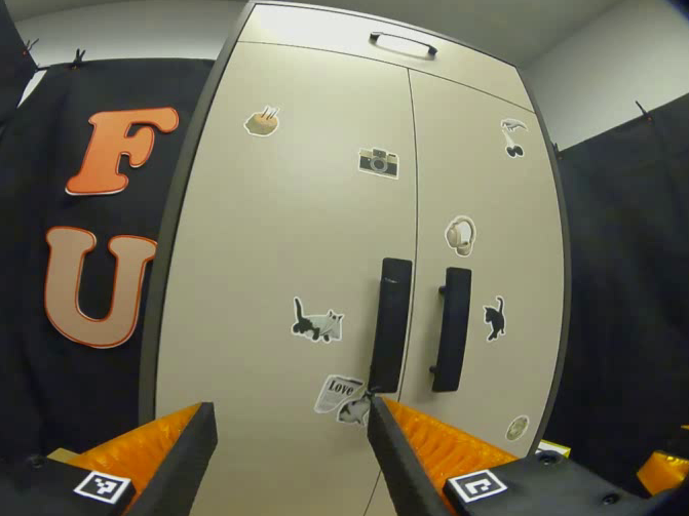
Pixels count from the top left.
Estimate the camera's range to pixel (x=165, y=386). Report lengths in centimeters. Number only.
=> 26.6
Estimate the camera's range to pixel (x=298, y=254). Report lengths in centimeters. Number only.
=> 32.0
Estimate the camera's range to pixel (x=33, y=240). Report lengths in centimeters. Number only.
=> 55.9
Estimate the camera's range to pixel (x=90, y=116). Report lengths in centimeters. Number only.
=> 66.7
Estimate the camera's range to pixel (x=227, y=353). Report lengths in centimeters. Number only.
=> 28.9
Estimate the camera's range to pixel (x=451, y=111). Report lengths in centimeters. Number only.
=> 39.9
